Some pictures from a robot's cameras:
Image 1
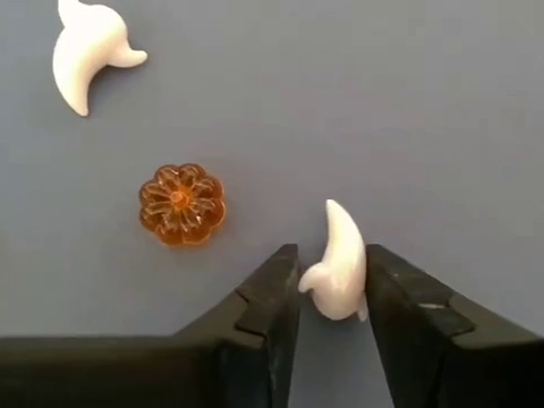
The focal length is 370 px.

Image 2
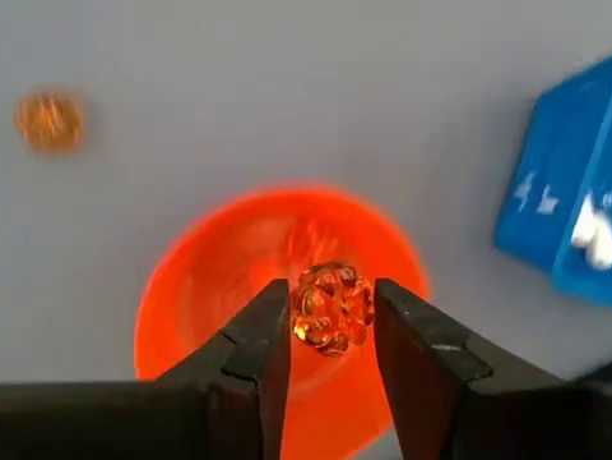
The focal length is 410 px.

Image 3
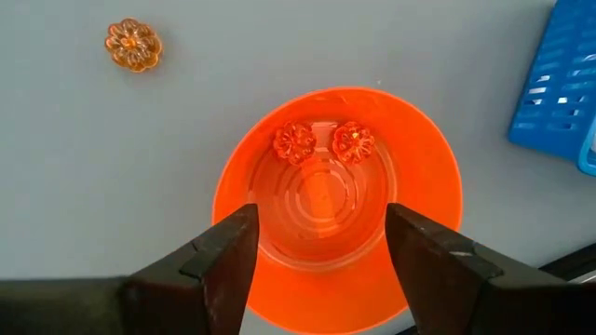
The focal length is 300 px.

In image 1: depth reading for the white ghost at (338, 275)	9.3 cm
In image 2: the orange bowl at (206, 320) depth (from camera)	19.1 cm
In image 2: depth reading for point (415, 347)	7.9 cm
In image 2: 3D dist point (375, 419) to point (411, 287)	5.9 cm
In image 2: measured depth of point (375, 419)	17.8 cm
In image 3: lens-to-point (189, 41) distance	15.2 cm
